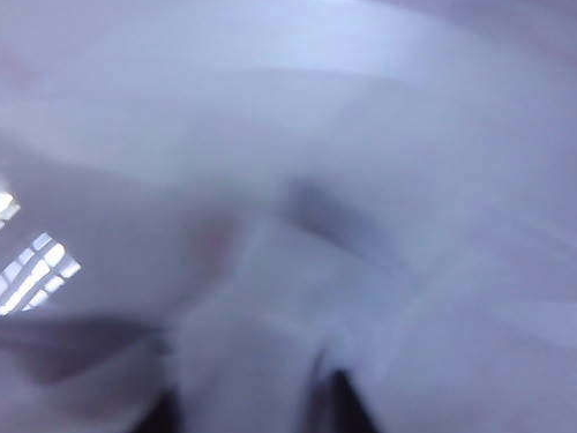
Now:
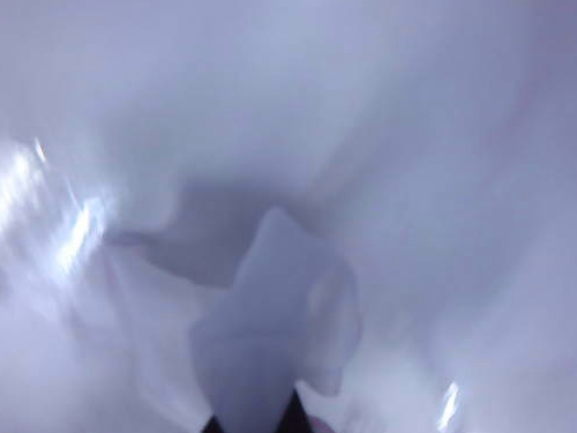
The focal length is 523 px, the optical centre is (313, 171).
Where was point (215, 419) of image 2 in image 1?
on the gripper
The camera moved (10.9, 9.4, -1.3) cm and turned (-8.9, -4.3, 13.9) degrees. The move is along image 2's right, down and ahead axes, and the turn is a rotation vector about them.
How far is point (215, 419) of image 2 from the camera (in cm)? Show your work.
Same point in image 1: it moves with the camera, so can't triangulate
Depth ≈ 8.0 cm
